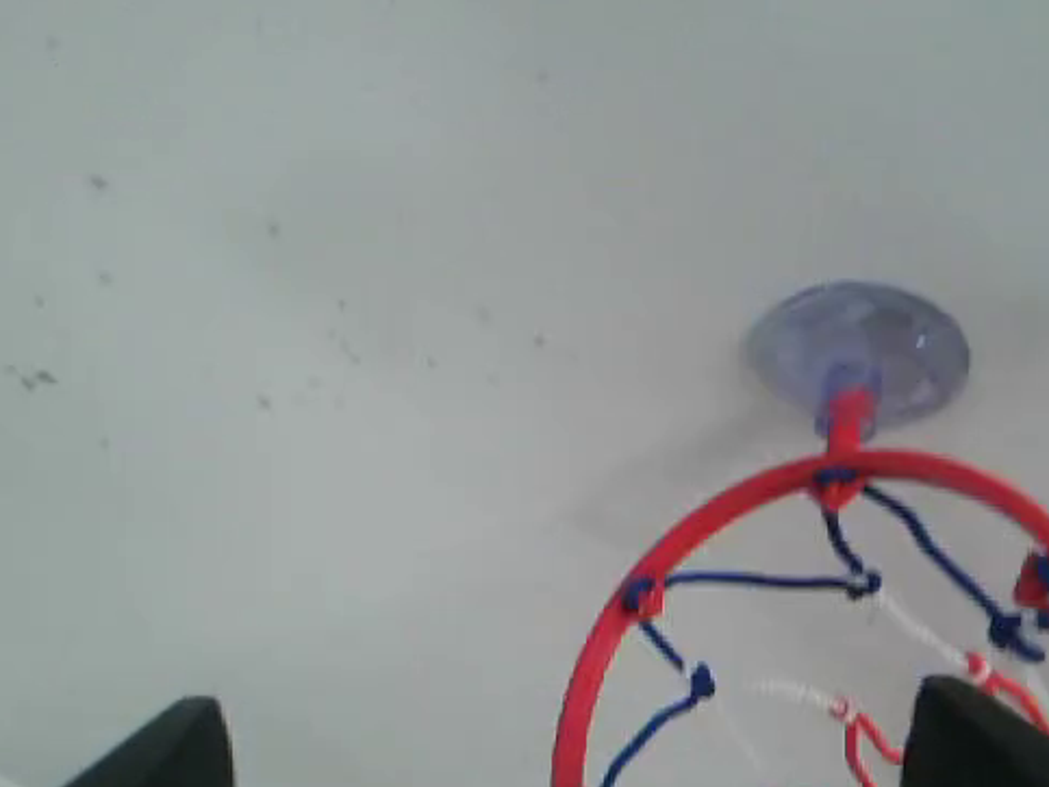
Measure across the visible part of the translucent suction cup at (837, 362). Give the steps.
True size ≈ 4.0 cm
Endpoints: (766, 388), (957, 320)
Apparent size = √((957 - 766)² + (388 - 320)²) = 203 px
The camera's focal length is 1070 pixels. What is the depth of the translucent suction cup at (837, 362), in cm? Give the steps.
Distance from the camera = focal length · true size / apparent size = 1070 · 4.0 / 203 = 21.1 cm
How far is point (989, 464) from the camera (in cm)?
22.5
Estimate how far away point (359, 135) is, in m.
0.204
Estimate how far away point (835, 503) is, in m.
0.197
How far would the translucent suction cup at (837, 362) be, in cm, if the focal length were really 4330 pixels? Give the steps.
Distance from the camera = focal length · true size / apparent size = 4330 · 4.0 / 203 = 85.3 cm
